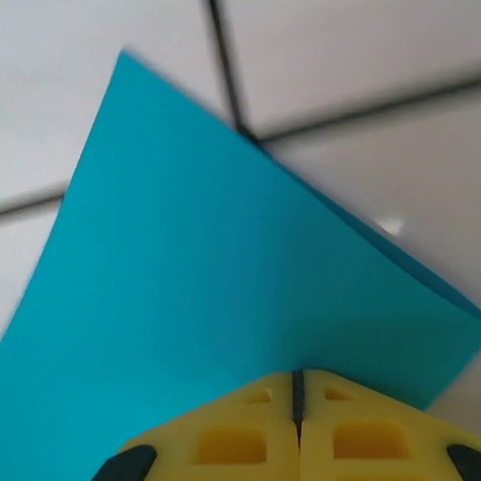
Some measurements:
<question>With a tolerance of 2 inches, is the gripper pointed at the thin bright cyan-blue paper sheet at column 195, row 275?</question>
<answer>Yes</answer>
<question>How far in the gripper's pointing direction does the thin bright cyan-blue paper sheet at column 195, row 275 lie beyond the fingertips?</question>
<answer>18 millimeters</answer>
